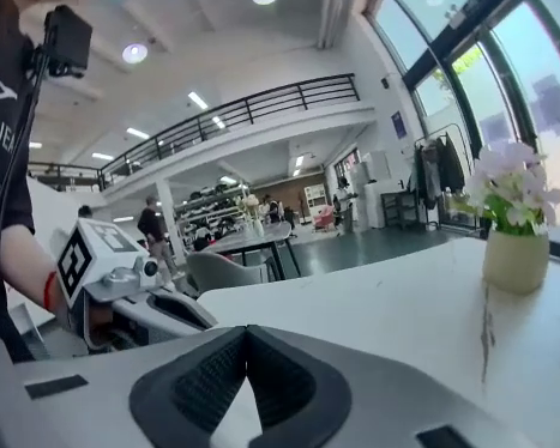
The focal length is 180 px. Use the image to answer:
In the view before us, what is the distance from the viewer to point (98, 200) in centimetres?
399.9

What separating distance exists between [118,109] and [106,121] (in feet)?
1.701

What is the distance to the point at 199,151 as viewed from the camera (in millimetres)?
3806

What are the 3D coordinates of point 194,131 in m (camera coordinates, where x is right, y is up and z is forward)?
(-2.073, 2.416, 4.028)

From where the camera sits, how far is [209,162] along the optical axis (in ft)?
13.049

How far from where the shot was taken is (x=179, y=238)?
162.25 inches

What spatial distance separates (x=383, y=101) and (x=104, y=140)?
6812mm

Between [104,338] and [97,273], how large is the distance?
0.070 metres

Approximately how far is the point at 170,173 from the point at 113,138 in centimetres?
214.8

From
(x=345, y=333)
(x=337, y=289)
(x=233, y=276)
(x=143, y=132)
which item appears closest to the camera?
(x=345, y=333)

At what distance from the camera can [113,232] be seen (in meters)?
0.161

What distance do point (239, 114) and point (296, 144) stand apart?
5.791ft

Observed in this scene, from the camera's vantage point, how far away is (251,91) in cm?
397.0

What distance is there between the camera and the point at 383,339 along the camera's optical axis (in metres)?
0.179

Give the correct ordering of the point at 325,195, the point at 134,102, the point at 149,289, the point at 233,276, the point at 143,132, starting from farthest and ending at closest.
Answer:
the point at 325,195, the point at 143,132, the point at 134,102, the point at 233,276, the point at 149,289

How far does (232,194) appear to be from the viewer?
4238 millimetres

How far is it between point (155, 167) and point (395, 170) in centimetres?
559.0

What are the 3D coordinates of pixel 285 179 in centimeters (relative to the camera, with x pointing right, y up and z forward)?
(22.5, 154.7, 622.6)

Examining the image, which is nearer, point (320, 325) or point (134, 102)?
point (320, 325)

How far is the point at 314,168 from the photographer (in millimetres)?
6047

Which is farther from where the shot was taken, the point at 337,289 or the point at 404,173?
the point at 404,173

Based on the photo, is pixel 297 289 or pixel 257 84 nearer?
pixel 297 289

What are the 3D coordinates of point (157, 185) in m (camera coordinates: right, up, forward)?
(-3.127, 1.078, 4.007)
